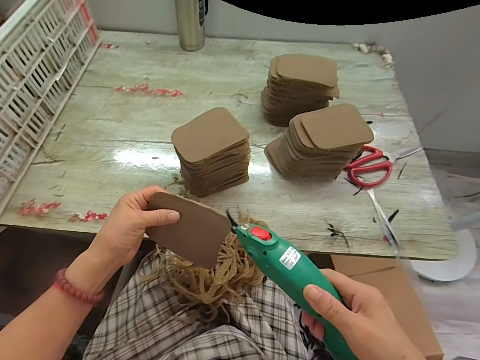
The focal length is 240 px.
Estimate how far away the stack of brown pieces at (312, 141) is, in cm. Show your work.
Edges: (354, 106), (283, 176)
Actual size ≈ 19.9 cm
Apparent size = √((354 - 283)² + (176 - 106)²) = 100 px
Depth = focal length · actual size / apparent size = 240 · 19.9 / 100 = 47.8 cm
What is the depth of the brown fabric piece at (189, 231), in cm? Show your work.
Edges: (147, 203), (225, 239)
Actual size ≈ 11.5 cm
Apparent size = √((225 - 147)² + (239 - 203)²) = 86 px
Depth = focal length · actual size / apparent size = 240 · 11.5 / 86 = 32.1 cm
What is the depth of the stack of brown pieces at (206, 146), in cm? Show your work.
Edges: (202, 113), (228, 188)
Actual size ≈ 15.1 cm
Apparent size = √((228 - 202)² + (188 - 113)²) = 79 px
Depth = focal length · actual size / apparent size = 240 · 15.1 / 79 = 45.9 cm
